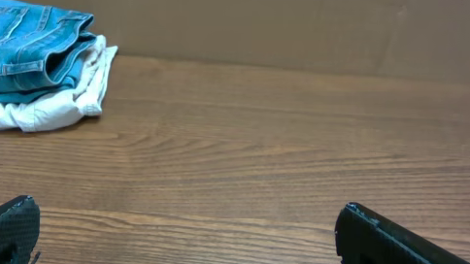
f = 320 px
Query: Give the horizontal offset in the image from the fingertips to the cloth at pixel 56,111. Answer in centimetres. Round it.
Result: About 16 centimetres left, I think.
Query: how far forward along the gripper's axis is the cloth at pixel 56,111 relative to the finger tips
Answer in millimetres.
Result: Around 262 millimetres forward.
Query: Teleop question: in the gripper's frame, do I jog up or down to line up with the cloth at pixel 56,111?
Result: You'd move down.
